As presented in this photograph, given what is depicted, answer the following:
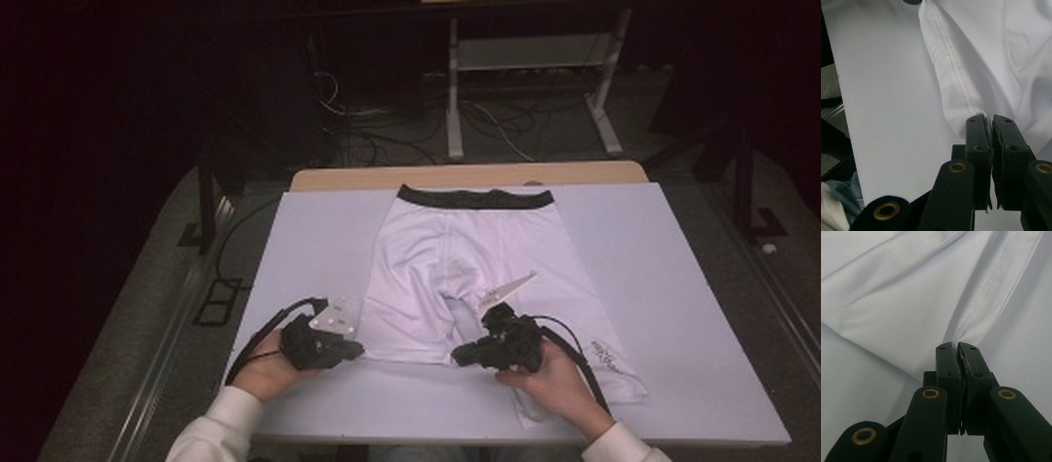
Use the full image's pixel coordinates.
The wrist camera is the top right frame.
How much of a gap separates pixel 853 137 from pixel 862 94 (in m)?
0.044

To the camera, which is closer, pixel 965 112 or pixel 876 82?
pixel 965 112

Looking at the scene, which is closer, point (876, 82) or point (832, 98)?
point (876, 82)

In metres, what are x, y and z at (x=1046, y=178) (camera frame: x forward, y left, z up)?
(0.057, -0.031, -0.018)

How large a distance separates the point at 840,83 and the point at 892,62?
0.212 ft

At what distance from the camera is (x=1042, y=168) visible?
6.2 centimetres

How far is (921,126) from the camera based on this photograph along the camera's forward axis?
0.168 m

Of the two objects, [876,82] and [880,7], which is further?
[880,7]

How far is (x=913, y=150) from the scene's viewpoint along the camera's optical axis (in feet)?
0.538

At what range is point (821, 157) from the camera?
1232 mm

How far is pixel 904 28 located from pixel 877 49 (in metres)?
0.035

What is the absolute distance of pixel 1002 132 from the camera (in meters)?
0.081

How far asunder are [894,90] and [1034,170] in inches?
6.16

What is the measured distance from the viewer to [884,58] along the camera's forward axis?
0.222 meters

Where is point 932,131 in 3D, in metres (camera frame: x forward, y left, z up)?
(0.163, 0.003, -0.011)

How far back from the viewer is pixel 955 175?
0.063 m

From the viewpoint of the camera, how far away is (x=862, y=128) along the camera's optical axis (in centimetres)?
19.8

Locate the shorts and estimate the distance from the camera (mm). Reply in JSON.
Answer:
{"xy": [1033, 57], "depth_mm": 113}
